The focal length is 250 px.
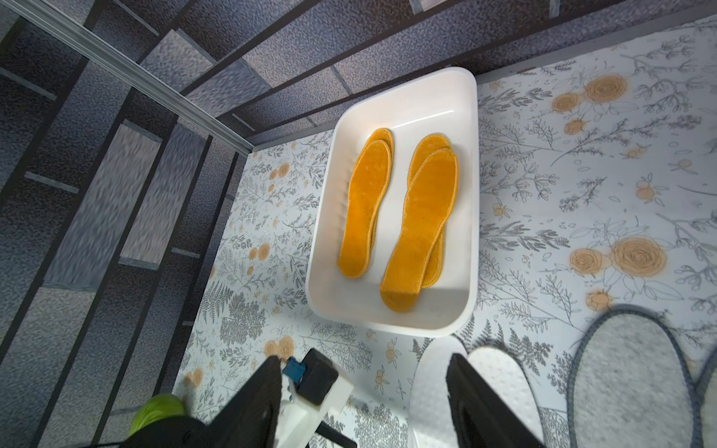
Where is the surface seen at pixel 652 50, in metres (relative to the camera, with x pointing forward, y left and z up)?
(0.302, -0.352, 0.199)

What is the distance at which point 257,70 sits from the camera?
1.749 feet

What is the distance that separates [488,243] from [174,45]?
685mm

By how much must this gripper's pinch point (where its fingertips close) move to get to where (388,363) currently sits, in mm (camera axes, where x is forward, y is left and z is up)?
(256, -38, -129)

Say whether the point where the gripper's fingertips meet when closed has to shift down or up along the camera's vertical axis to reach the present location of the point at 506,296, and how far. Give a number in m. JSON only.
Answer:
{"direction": "down", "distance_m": 0.029}

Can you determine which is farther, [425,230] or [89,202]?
[89,202]

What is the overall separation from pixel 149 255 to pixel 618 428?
856 mm

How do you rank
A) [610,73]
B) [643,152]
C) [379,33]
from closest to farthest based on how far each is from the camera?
1. [643,152]
2. [610,73]
3. [379,33]

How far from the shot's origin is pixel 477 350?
0.955 feet

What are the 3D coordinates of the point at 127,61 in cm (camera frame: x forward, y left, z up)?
(56.4, 52.9, 34.6)

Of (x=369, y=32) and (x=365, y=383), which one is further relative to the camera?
(x=369, y=32)

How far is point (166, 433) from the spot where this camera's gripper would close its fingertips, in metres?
0.139

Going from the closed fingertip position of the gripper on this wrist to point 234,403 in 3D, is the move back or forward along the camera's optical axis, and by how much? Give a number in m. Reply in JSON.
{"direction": "back", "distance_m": 0.024}

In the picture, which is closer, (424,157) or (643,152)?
(643,152)

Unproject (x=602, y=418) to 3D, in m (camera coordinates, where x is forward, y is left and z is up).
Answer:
(0.230, -0.222, -0.166)

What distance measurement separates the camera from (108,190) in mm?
559

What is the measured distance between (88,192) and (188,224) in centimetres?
19.9

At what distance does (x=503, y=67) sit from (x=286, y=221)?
499 mm

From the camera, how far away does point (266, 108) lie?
641 millimetres

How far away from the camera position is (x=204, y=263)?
2.362 feet

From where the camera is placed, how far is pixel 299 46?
46.6 centimetres

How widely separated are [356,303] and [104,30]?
718 mm

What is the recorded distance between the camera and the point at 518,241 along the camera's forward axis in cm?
31.3

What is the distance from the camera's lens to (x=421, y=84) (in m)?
0.396

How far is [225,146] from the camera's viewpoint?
2.553ft

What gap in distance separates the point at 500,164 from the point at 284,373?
36.1 cm

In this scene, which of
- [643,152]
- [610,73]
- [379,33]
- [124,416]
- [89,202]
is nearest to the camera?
[643,152]
